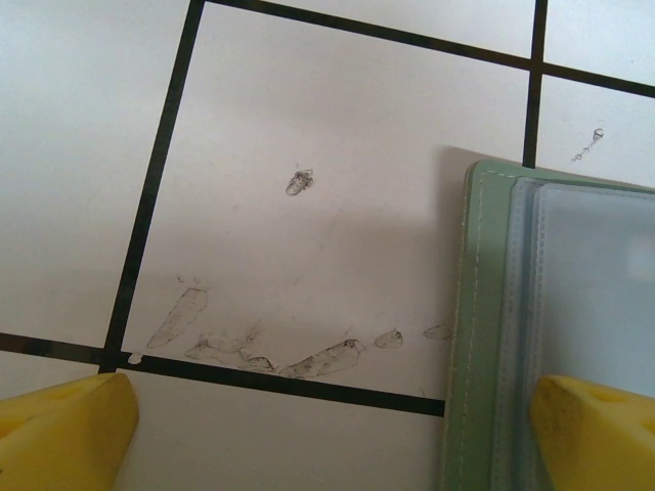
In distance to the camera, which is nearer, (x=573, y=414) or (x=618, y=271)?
(x=573, y=414)

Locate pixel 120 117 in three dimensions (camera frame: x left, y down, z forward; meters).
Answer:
(0.054, -0.034, 0.105)

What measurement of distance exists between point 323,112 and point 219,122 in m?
0.028

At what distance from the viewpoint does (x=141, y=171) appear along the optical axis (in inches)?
4.07

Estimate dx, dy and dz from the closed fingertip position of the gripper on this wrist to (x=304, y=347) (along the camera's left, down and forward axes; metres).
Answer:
(0.007, -0.010, 0.007)

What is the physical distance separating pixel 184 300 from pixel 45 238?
3.7 cm

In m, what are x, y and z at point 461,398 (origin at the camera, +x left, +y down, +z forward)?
(-0.033, 0.037, 0.098)

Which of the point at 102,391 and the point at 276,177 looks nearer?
the point at 102,391

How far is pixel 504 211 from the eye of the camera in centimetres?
10.5

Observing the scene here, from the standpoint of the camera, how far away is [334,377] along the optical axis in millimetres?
100

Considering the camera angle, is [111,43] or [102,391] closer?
[102,391]

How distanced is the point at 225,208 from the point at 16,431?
2.39 inches

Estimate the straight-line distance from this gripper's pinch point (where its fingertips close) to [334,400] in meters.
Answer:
0.007

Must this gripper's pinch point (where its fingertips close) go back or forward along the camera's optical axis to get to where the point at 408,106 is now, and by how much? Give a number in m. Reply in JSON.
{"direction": "forward", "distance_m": 0.019}

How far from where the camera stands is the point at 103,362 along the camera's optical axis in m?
0.095

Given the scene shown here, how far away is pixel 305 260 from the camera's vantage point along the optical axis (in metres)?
0.104

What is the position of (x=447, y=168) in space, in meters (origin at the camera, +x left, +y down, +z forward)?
(-0.034, -0.022, 0.111)

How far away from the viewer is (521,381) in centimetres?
9.8

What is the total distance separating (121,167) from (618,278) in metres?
0.132

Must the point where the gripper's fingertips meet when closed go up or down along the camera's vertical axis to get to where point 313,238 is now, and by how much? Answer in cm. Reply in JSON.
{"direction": "up", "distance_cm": 3.7}

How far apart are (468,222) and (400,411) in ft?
0.165

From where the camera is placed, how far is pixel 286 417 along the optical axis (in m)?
0.098

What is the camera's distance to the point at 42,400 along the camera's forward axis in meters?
0.077

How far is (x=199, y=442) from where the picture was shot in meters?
0.095
